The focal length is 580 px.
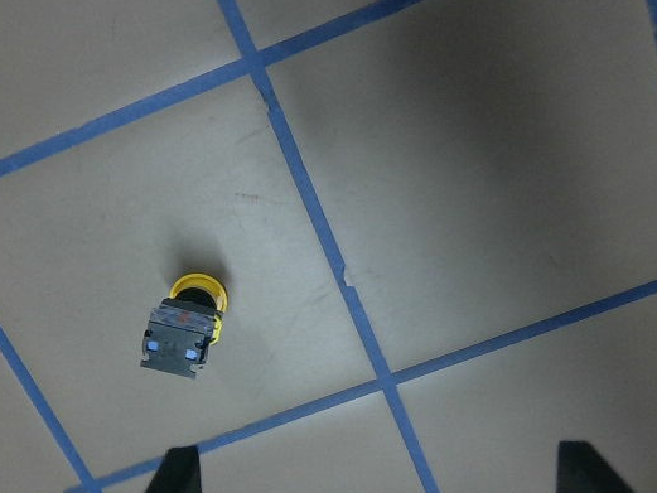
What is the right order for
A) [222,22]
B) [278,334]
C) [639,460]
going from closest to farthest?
[222,22], [278,334], [639,460]

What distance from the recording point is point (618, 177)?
387mm

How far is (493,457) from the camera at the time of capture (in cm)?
44.7

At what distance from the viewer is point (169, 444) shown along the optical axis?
1.443ft

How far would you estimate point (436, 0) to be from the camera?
1.162 ft

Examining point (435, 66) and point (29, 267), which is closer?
point (435, 66)

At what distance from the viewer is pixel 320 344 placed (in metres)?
0.42

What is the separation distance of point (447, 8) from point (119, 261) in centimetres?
26.8

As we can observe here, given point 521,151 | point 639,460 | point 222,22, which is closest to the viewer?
point 222,22

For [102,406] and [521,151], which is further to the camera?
[102,406]

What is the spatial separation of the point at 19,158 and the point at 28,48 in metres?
0.07

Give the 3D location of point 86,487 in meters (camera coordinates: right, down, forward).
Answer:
(-0.186, 0.186, 0.449)

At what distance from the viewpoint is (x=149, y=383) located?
1.396ft

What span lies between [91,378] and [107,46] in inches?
9.10

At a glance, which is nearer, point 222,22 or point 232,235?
point 222,22

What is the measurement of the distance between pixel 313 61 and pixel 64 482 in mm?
364

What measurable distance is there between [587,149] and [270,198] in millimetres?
209

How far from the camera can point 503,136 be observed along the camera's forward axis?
0.38 meters

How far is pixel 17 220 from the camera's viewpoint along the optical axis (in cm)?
38.9

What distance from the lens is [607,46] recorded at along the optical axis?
0.36 meters

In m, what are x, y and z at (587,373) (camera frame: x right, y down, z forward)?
(0.189, 0.093, 0.428)

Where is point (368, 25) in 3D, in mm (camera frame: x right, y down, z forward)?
(25, -135, 358)

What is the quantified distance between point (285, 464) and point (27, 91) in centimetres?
31.7
